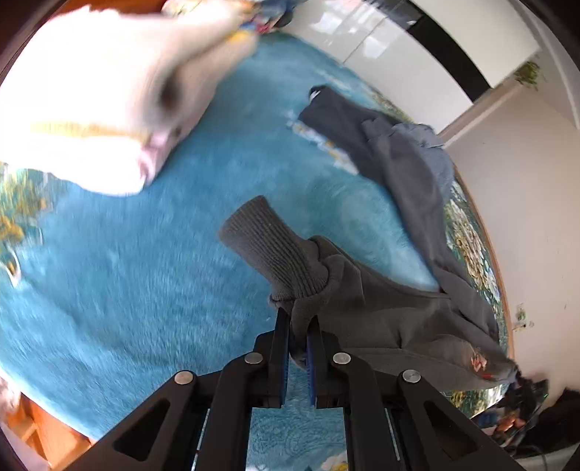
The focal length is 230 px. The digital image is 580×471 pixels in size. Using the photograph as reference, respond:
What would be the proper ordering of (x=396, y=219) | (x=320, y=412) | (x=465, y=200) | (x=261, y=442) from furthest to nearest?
(x=465, y=200)
(x=396, y=219)
(x=320, y=412)
(x=261, y=442)

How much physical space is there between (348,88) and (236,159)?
0.79 m

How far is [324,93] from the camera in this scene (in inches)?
16.97

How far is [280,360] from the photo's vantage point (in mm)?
70

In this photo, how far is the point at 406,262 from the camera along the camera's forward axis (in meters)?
0.34

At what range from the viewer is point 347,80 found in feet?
2.89

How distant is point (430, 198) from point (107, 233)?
1.772ft

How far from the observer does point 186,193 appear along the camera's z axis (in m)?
0.21

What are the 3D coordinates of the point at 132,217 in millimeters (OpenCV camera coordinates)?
(-142, -19, 169)

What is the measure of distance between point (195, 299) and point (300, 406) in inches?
5.21

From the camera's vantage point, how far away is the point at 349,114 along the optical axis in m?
0.44

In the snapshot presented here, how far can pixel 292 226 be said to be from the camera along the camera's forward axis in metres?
0.26

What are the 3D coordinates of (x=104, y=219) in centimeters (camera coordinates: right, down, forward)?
(-16.6, -1.8, 15.3)

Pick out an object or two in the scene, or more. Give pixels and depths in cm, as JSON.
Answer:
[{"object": "blue floral blanket", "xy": [142, 275], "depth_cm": 15.3}, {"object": "blue-grey garment", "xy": [434, 157], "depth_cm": 44.4}, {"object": "ribbed cuff", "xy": [275, 249], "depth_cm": 10.8}, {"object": "dark grey sweatshirt", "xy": [393, 311], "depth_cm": 22.9}]

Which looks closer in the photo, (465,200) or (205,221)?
(205,221)

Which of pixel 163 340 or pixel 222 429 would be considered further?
pixel 163 340

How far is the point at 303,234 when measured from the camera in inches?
10.21

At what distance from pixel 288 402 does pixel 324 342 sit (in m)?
0.13
